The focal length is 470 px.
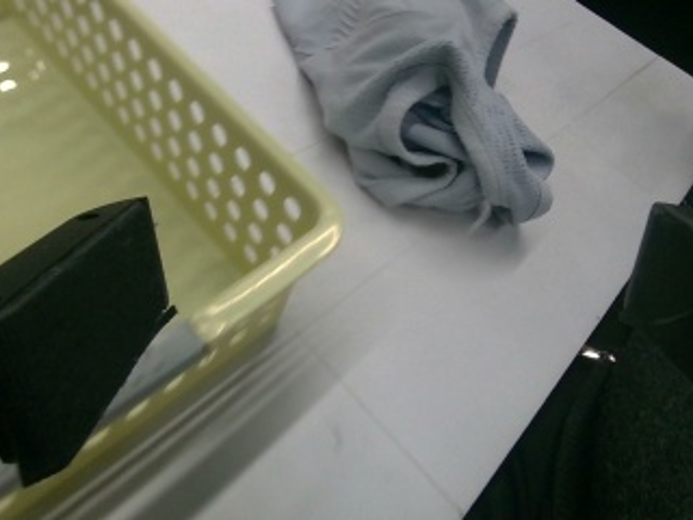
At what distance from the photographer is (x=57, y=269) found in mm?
64

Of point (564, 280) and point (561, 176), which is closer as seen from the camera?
point (564, 280)

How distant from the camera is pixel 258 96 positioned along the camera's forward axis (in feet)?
1.033

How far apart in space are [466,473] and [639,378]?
0.124m

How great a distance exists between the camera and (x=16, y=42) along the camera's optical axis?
284 millimetres

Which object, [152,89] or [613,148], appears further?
[613,148]

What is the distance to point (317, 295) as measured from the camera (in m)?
0.240

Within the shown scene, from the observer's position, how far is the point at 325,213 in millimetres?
164

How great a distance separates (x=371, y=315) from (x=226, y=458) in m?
0.095

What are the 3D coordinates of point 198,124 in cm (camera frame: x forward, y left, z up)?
(20.1, 6.3, 5.7)

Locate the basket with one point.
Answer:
(35, 139)

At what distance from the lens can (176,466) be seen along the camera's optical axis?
0.182 m

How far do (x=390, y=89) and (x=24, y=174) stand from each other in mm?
192

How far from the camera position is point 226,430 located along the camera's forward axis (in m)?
0.193

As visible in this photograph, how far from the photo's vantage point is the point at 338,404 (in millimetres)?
211

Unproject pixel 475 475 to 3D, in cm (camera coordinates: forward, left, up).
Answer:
(20.8, -5.8, -9.7)

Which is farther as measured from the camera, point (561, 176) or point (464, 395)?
point (561, 176)

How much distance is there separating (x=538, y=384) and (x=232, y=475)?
15.8 cm
